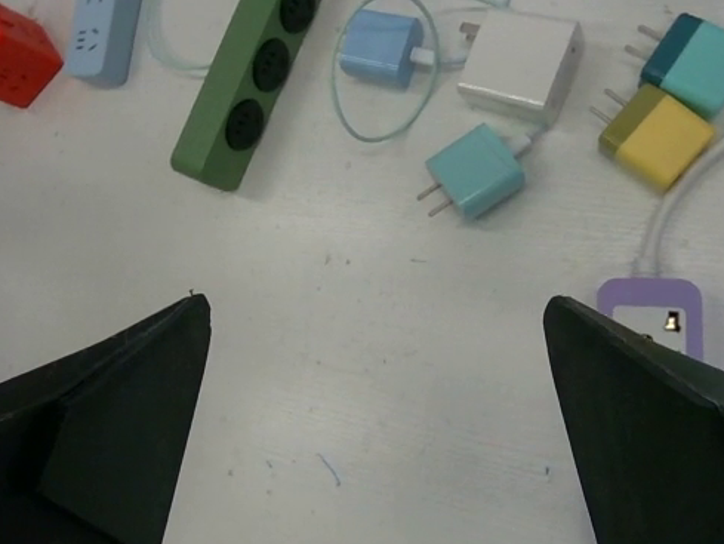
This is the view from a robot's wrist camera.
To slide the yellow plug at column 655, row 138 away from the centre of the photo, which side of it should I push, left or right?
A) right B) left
B) left
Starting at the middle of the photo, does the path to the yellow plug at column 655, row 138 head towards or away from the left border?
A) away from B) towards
A) away from
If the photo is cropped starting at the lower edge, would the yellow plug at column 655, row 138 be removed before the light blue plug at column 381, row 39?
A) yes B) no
A) yes
